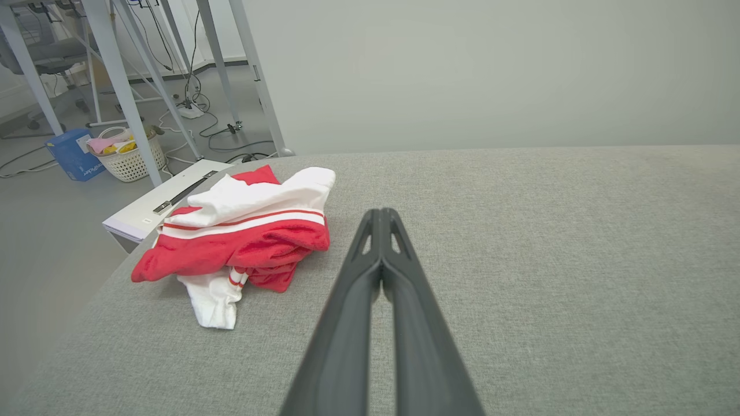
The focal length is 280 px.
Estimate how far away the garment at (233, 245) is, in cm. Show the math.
Real size ≈ 16.1 cm
Endpoints: (188, 291), (313, 167)
Apparent size = √((313 - 188)² + (291 - 167)²) = 176 px
Distance = focal length · real size / apparent size = 280 · 16.1 / 176 = 25.6 cm
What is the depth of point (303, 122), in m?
0.703
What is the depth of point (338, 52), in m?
0.586
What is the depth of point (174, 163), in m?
1.290
